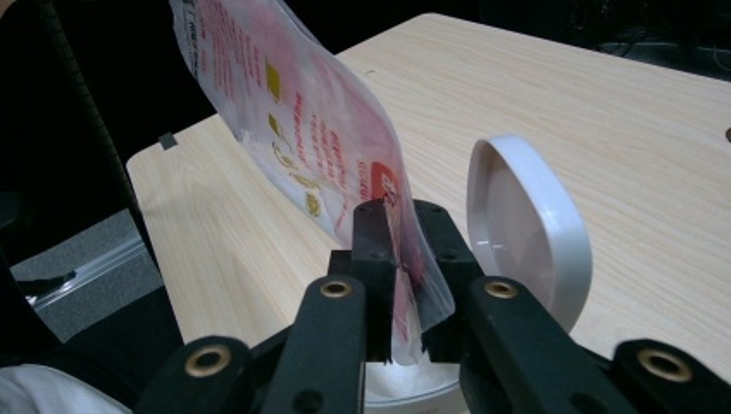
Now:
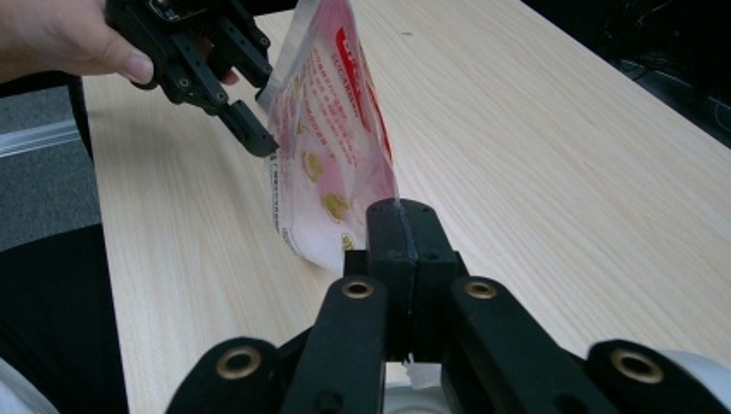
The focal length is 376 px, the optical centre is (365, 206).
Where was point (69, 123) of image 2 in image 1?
[129, 242]
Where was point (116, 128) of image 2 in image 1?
[159, 202]
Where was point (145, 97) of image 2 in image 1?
[177, 176]
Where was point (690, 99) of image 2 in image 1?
[684, 56]
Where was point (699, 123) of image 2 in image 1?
[702, 74]
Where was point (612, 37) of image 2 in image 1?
[583, 28]
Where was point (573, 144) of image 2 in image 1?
[526, 106]
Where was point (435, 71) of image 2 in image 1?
[398, 90]
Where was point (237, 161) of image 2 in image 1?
[251, 199]
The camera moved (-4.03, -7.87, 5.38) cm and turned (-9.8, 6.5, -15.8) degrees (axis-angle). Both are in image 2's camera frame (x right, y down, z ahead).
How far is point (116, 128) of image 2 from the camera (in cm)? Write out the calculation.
Same point in image 1: (159, 202)
Lens distortion: small
Without the rotation = (159, 202) rotated by (9.8, -6.5, 15.8) degrees = (112, 66)
Disparity in y = 66 - 128 = -62 px
Pixels from centre = 66 - 206 = -140 px
Depth = (focal length * move down - pixels from centre * move ahead) / disparity = (376 * (-7.87) - (-140) * 5.38) / (-62) = (-2959.12 - (-753.2)) / (-62) = -2205.92 / (-62) = 35.6 cm
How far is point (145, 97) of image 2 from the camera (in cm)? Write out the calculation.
Same point in image 1: (177, 176)
Lens distortion: small
Without the rotation = (177, 176) rotated by (9.8, -6.5, 15.8) degrees = (138, 43)
Disparity in y = 43 - 97 = -54 px
Pixels from centre = 43 - 206 = -163 px
Depth = (focal length * move down - pixels from centre * move ahead) / disparity = (376 * (-7.87) - (-163) * 5.38) / (-54) = (-2959.12 - (-876.94)) / (-54) = -2082.18 / (-54) = 38.6 cm
